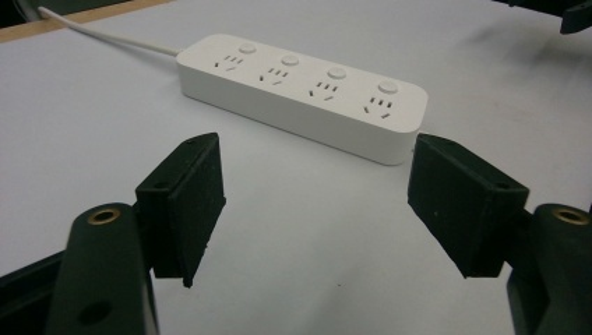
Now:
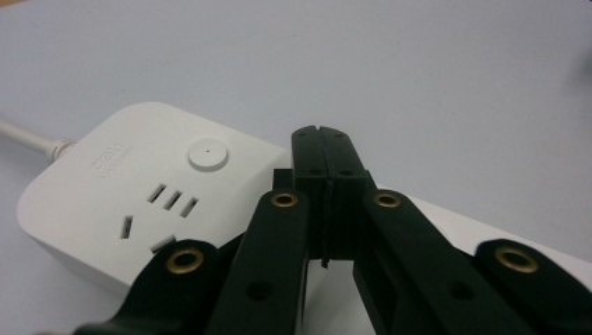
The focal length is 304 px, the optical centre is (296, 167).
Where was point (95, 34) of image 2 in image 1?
[182, 22]
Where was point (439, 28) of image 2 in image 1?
[389, 20]
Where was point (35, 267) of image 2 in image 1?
[170, 97]
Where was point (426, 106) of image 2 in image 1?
[367, 54]
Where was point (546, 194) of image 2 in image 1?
[424, 88]
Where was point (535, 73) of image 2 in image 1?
[445, 42]
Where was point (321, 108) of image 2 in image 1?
[306, 53]
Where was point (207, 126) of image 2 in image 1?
[246, 41]
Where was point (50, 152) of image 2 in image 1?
[177, 52]
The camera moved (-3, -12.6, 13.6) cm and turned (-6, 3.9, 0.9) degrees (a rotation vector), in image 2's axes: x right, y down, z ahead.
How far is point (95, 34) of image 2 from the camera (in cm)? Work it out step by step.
Match in image 1: (182, 22)
Lens distortion: small
Corrected for the turn = (182, 22) rotated by (6, -3.9, -0.9) degrees = (147, -22)
Disparity in y = -22 - 34 = -56 px
Pixels from centre = -22 - 167 = -189 px
Depth = (focal length * move down - pixels from centre * move ahead) / disparity = (304 * (-12.6) - (-189) * 13.6) / (-56) = (-3830.4 - (-2570.4)) / (-56) = -1260 / (-56) = 22.5 cm
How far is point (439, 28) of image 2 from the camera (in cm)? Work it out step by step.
Match in image 1: (389, 20)
Lens distortion: small
Corrected for the turn = (389, 20) rotated by (6, -3.9, -0.9) degrees = (369, -20)
Disparity in x = 369 - 439 = -70 px
Pixels from centre = 369 - 296 = 73 px
Depth = (focal length * move right - pixels from centre * move ahead) / disparity = (304 * (-3) - 73 * 13.6) / (-70) = (-912 - 992.8) / (-70) = -1904.8 / (-70) = 27.2 cm
